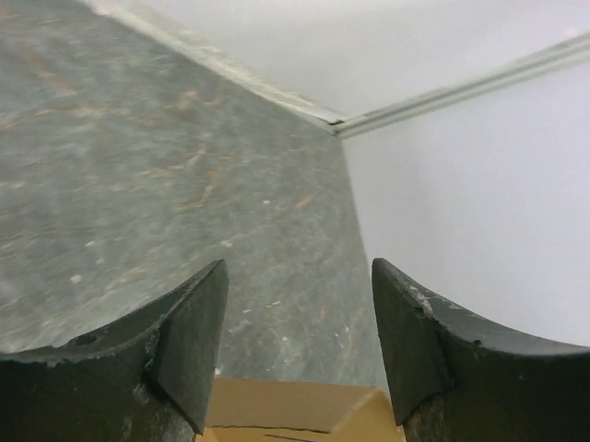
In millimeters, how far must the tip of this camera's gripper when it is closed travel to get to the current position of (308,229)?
426

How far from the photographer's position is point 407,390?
0.099m

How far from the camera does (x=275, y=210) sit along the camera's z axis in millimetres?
495

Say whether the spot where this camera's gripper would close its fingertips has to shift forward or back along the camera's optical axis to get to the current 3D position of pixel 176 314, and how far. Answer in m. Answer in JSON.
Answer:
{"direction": "back", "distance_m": 0.059}

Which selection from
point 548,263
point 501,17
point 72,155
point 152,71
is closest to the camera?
point 72,155

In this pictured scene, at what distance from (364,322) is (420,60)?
48.5 centimetres

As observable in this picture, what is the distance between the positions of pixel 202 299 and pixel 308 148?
1.828ft

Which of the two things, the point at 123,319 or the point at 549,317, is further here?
the point at 549,317

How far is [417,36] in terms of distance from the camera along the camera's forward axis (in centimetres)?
50.6

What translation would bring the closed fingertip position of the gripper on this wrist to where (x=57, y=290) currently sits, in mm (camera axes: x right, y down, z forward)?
(-155, 26, 81)

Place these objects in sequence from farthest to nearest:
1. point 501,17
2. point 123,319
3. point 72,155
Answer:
point 501,17, point 72,155, point 123,319

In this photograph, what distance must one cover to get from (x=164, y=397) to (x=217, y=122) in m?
0.377

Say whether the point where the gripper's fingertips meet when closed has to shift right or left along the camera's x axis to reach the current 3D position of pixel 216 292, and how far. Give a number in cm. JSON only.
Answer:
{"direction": "left", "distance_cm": 2.8}

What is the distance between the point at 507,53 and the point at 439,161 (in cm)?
23.0

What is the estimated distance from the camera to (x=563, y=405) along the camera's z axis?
0.044 m

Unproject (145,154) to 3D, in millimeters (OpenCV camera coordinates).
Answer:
(-137, -59, 317)

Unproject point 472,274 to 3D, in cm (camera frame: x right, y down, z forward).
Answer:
(35.8, 11.4, 74.6)

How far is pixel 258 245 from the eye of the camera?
44.2cm

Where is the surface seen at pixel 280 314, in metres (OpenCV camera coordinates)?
(-0.025, 0.118, 0.453)

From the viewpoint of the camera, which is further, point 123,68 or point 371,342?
point 371,342

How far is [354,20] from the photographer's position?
438 mm

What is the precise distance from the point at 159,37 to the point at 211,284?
1.097 ft

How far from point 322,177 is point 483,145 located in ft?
1.143

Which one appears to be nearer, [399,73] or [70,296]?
[70,296]

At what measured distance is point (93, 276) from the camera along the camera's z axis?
0.253m

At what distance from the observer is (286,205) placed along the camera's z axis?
525mm

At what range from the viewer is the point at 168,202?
32.8 cm
